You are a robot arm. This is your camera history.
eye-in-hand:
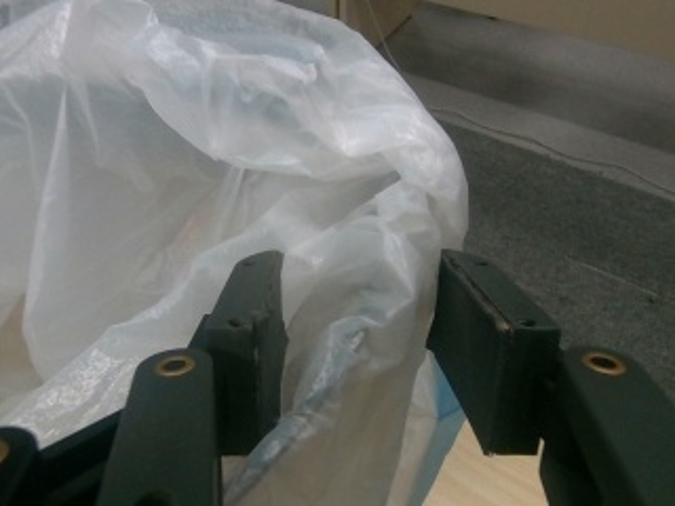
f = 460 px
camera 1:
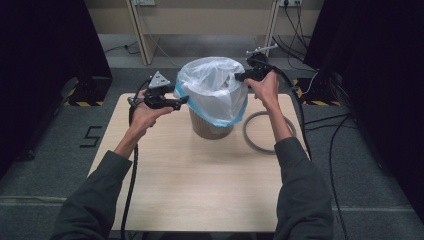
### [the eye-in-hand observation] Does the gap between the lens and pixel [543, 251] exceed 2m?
No

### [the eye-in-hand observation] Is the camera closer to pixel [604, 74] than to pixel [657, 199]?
No

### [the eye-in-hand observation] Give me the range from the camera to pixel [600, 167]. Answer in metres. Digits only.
1.41

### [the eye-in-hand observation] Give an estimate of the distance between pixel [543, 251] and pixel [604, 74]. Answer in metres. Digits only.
0.94

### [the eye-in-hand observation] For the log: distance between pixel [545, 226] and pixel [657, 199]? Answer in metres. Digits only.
0.36

